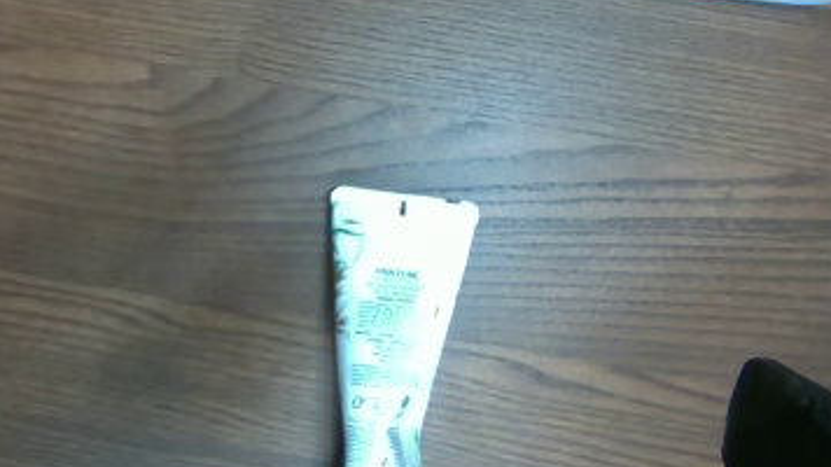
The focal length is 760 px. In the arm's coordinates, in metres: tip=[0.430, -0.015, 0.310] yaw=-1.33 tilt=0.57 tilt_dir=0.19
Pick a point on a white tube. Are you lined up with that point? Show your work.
White tube: pixel (400, 234)
Spot straight below the gripper: (295, 261)
Gap right in the image ≈ 0.053 m
Gap up in the image ≈ 0.016 m
Image right, in the arm's axes = (cos(yaw), sin(yaw)) = (cos(-1.33), sin(-1.33)) = (0.238, -0.971)
Image up, in the arm's axes = (-sin(yaw), cos(yaw)) = (0.971, 0.238)
Move = gap right · image right + gap up · image up = 0.053 · (0.238, -0.971) + 0.016 · (0.971, 0.238) = (0.028, -0.048) m
Goal = tip + move = (0.430, -0.015) + (0.028, -0.048) = (0.458, -0.063) m
Length of the move = √(0.028² + (-0.048)²) = 0.056 m
Lined up (within 0.02 m)? 0.056 ≥ 0.02, so no
